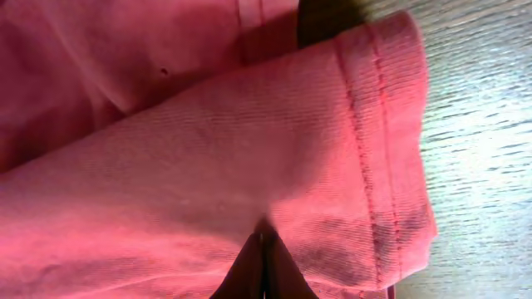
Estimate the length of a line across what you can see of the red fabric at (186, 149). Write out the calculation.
Physical size ≈ 12.3 cm
Endpoints: (60, 149), (417, 149)
Size in the image = 417 - 60 = 357 px
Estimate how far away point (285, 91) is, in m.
0.08
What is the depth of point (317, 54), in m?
0.07
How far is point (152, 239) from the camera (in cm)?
10.7
